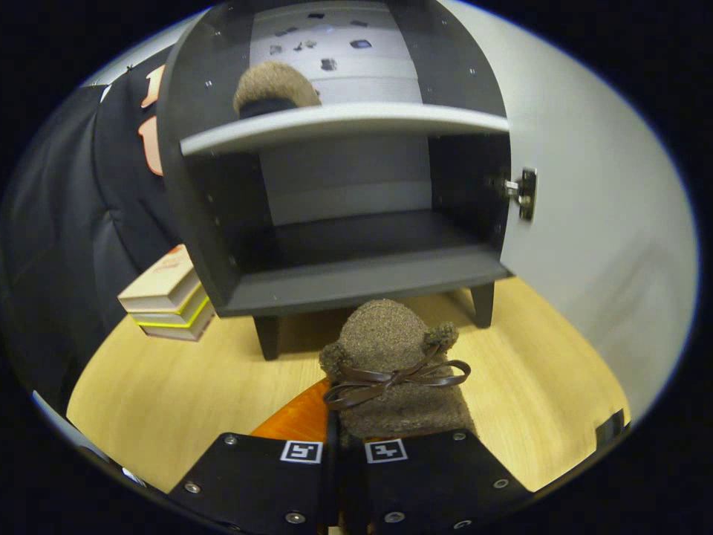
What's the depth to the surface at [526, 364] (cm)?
24.2 centimetres
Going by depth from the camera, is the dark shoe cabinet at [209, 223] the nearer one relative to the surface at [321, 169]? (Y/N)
Y
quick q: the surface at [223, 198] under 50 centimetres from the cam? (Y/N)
Y
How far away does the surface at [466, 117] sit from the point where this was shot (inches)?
6.5 inches
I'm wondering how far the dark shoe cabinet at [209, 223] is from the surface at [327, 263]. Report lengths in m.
0.145 metres
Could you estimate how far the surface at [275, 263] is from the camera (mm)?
297 millimetres
